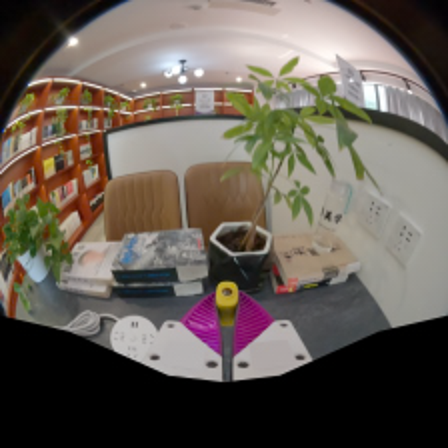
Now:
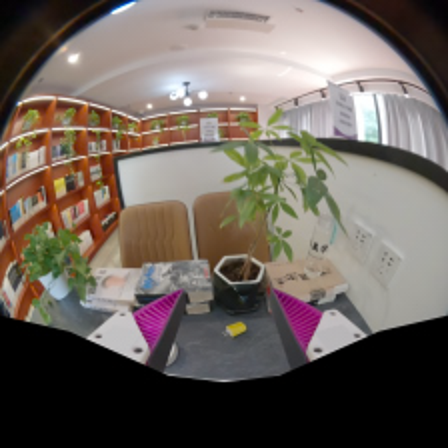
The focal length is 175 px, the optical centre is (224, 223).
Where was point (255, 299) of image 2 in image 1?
[258, 276]
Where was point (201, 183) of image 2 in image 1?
[193, 155]
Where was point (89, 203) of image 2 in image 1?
[77, 182]
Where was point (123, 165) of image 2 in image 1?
[112, 138]
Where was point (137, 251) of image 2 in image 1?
[122, 226]
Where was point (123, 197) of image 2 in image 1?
[110, 171]
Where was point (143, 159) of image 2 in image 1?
[133, 131]
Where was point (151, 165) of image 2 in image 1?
[141, 137]
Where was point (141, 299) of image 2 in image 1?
[119, 276]
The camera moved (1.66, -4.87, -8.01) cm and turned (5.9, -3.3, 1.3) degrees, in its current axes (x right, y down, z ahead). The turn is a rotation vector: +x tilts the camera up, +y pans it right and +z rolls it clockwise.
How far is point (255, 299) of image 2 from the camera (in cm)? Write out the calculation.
In image 1: (258, 276)
Lens distortion: too large to triangulate
Estimated depth ≈ 40.9 cm
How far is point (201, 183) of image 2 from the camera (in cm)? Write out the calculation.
In image 1: (193, 155)
Lens distortion: small
Corrected for the turn = (193, 155) rotated by (-5.9, 3.3, -1.3) degrees = (203, 176)
Shift in y = 176 − 183 = -7 px, too small to triangulate
Estimated depth ≈ 138.6 cm
